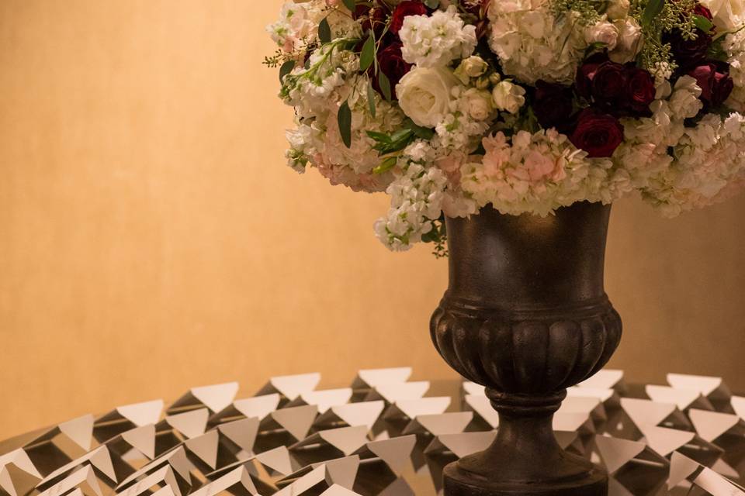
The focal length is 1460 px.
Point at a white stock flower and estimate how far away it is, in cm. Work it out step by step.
Location: (436, 39)
Opposite edges: (401, 42), (475, 34)
Size in the image = sqrt((475 - 401)**2 + (42 - 34)**2) = 74 px
Real size ~ 7.6 cm
Distance = focal length * real size / size in the image = 1460 * 7.6 / 74 = 149.9 cm
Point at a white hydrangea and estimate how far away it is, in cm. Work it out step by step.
Location: (539, 173)
Opposite edges: (462, 172), (628, 177)
Size in the image = sqrt((628 - 462)**2 + (177 - 172)**2) = 166 px
Real size ~ 17.4 cm
Distance = focal length * real size / size in the image = 1460 * 17.4 / 166 = 153.0 cm
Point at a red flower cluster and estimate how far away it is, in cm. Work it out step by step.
Location: (615, 87)
Opposite edges: (576, 74), (653, 99)
Size in the image = sqrt((653 - 576)**2 + (99 - 74)**2) = 81 px
Real size ~ 8.4 cm
Distance = focal length * real size / size in the image = 1460 * 8.4 / 81 = 151.4 cm
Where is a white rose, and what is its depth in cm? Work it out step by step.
Location: (426, 94)
Opposite edges: (414, 121), (439, 67)
Size in the image = sqrt((439 - 414)**2 + (121 - 67)**2) = 60 px
Real size ~ 6.2 cm
Distance = focal length * real size / size in the image = 1460 * 6.2 / 60 = 150.9 cm
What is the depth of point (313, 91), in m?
1.611
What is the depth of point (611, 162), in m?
1.546
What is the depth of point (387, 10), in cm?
161.2
